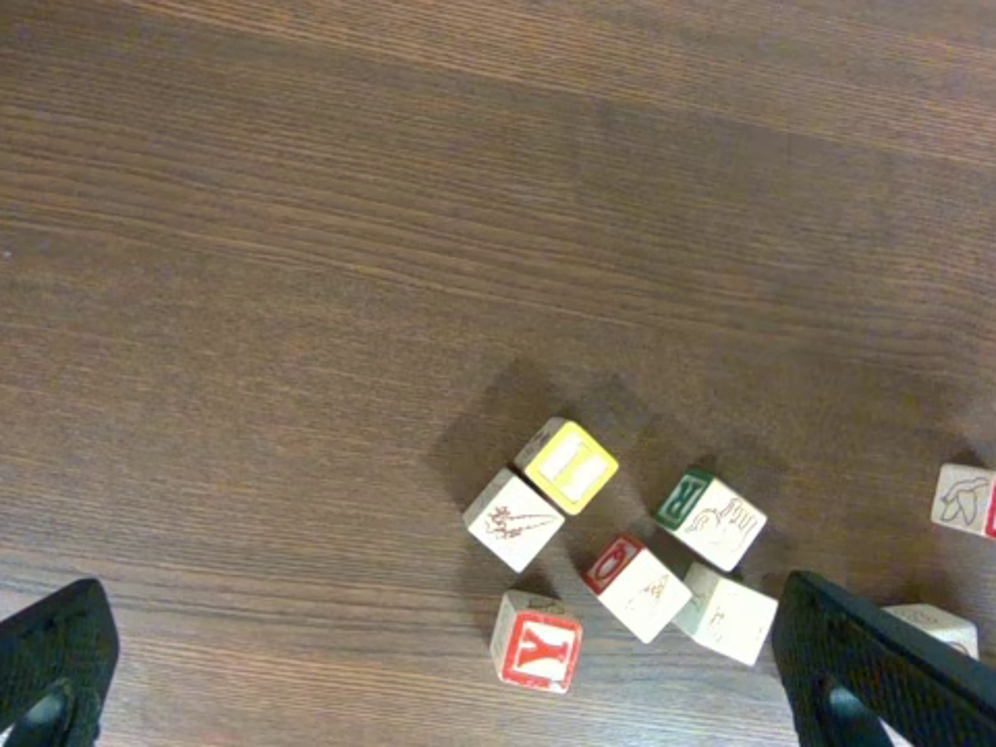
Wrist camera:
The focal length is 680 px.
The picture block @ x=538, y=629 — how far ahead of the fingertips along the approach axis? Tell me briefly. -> Approximately 13.7 cm.
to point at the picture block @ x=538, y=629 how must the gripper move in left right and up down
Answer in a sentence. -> The offset is 3.7 cm to the right and 14.9 cm down.
